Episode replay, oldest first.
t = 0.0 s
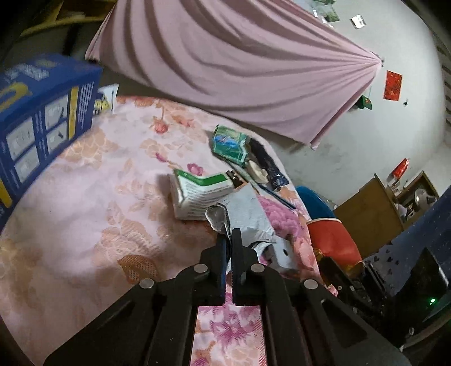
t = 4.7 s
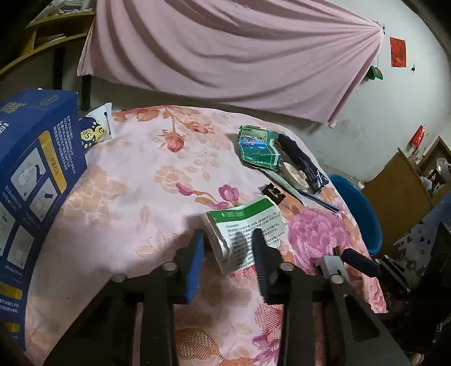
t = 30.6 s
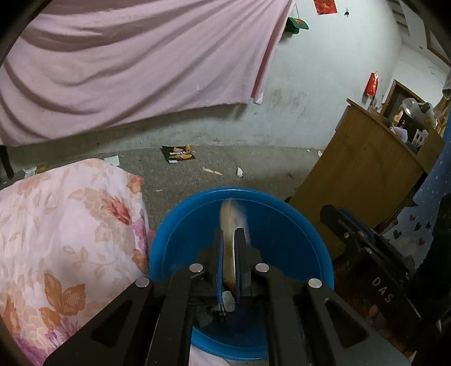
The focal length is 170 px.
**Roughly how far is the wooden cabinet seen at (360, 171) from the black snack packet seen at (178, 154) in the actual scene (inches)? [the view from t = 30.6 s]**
39.9

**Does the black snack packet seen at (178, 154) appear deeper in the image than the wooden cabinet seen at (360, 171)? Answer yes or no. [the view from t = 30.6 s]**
yes

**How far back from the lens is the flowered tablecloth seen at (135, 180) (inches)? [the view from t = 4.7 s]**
5.4

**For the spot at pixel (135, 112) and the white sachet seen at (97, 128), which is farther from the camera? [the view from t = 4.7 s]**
spot at pixel (135, 112)

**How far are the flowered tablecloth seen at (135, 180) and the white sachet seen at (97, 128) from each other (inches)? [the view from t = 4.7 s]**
3.1

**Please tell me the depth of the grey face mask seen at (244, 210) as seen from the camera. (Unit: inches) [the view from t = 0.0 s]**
5.8

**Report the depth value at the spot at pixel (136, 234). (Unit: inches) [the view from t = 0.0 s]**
4.7

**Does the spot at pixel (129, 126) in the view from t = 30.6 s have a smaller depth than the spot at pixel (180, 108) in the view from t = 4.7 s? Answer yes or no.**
no

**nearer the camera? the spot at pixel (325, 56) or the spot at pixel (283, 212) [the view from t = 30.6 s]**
spot at pixel (283, 212)

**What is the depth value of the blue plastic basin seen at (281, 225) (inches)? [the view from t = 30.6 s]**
11.9

